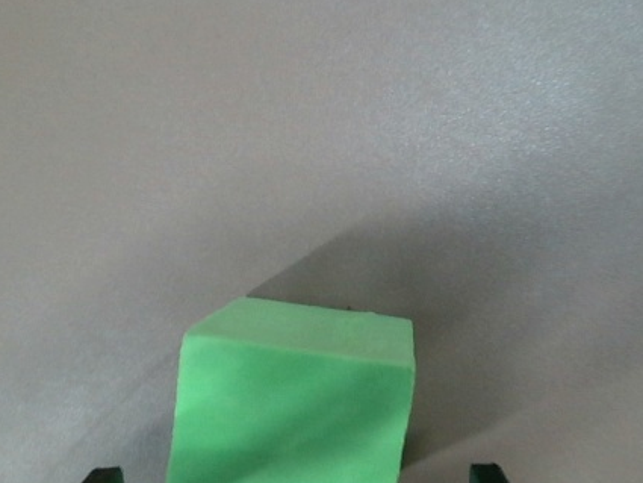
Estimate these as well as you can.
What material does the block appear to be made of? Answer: Foam
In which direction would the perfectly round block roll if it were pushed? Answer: The block is not round; it has flat faces and distinct edges.
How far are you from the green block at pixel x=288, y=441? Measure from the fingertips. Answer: 2.1 cm
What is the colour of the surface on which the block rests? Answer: Grey
